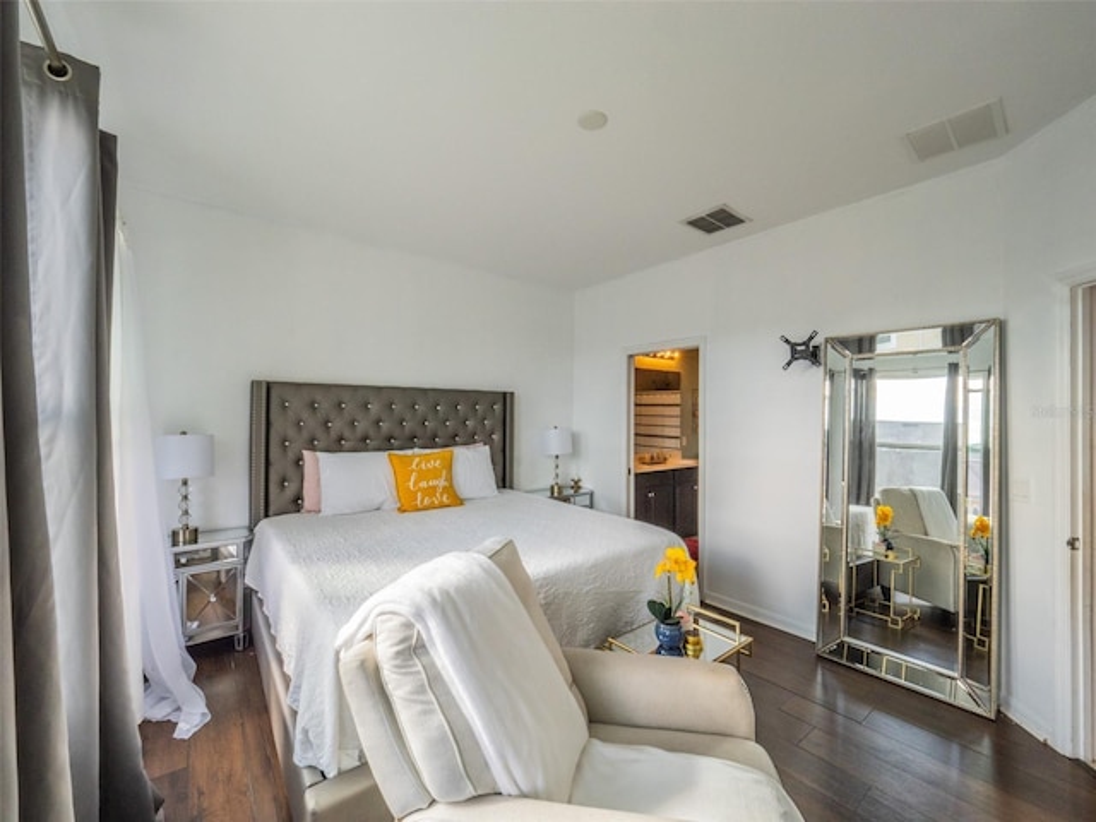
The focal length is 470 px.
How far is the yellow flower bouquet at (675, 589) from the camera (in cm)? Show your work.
Edge pixels: (681, 545), (663, 624)
Real size ≈ 32.6 cm
Size in pixels = √((681 − 663)² + (624 − 545)²) = 81 px
Depth = focal length × real size / size in pixels = 470 × 32.6 / 81 = 189.2 cm
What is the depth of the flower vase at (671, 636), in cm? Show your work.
Edge pixels: (671, 619), (671, 656)
Real size ≈ 14.6 cm
Size in pixels = 656 − 619 = 37 px
Depth = focal length × real size / size in pixels = 470 × 14.6 / 37 = 185.5 cm
